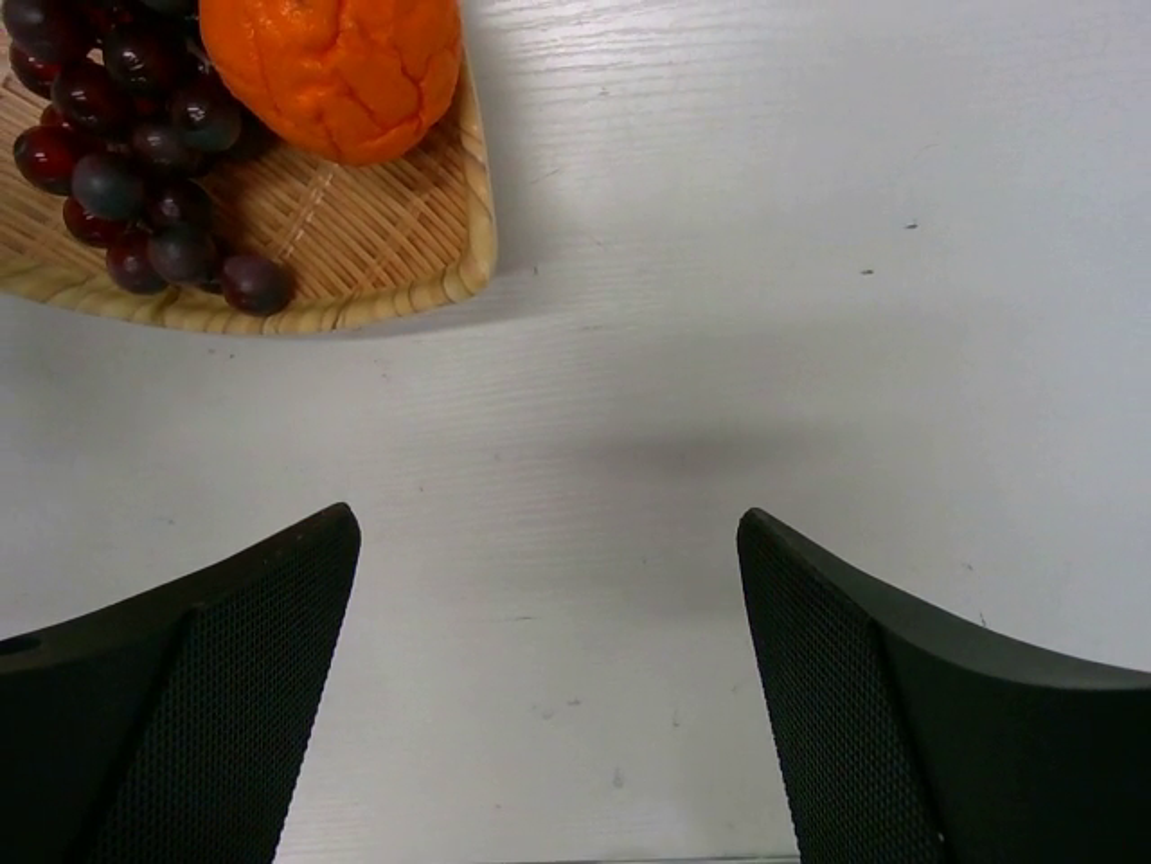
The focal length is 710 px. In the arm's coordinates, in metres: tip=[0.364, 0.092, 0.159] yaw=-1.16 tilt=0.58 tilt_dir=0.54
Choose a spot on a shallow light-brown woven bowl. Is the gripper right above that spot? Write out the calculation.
Shallow light-brown woven bowl: pixel (385, 242)
Where the gripper would land: (590, 374)
Error right in the picture ≈ -0.068 m
Error up in the picture ≈ 0.052 m
Picture right, in the arm's axes = (cos(yaw), sin(yaw)) = (cos(-1.16), sin(-1.16)) = (0.399, -0.917)
Picture up, in the arm's axes = (-sin(yaw), cos(yaw)) = (0.917, 0.399)
Move = error right × picture right + error up × picture up = -0.068 × (0.399, -0.917) + 0.052 × (0.917, 0.399) = (0.021, 0.083) m
Target = tip + move = (0.364, 0.092) + (0.021, 0.083) = (0.385, 0.175) m
Length of the move = √(0.021² + 0.083²) = 0.086 m
Lined up (within 0.02 m)? 0.086 ≥ 0.02, so no
